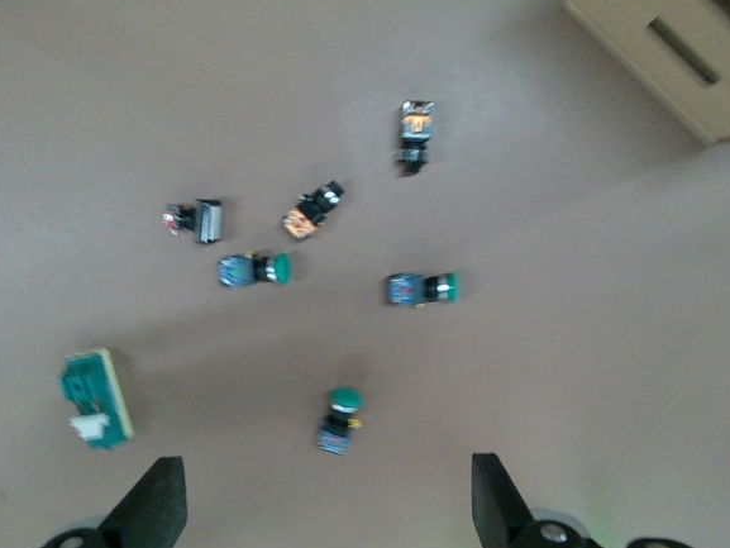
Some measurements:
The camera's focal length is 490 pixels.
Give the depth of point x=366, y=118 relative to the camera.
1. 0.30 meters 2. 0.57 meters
2
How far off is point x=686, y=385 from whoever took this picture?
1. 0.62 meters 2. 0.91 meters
1
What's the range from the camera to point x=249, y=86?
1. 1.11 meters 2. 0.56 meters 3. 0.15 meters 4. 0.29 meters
2
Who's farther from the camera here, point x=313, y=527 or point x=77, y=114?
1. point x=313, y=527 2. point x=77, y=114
1
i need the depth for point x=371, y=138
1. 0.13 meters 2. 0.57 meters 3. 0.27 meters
2
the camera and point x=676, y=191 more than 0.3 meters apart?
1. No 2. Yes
2
